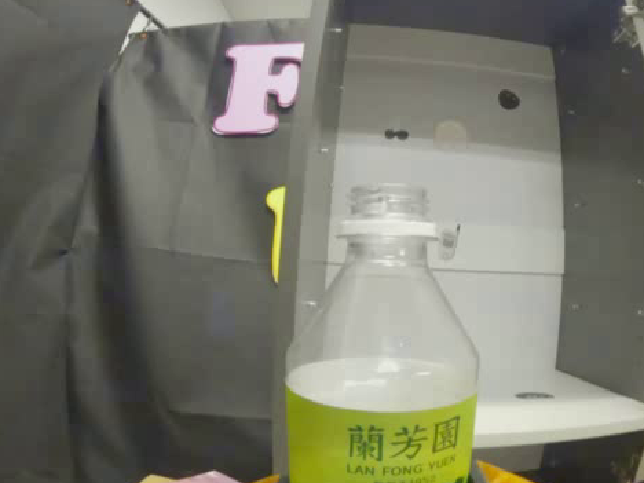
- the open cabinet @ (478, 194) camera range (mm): 639
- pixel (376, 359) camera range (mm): 108
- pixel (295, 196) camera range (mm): 347
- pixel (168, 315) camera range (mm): 952
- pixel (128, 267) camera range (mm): 971
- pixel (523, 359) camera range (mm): 604
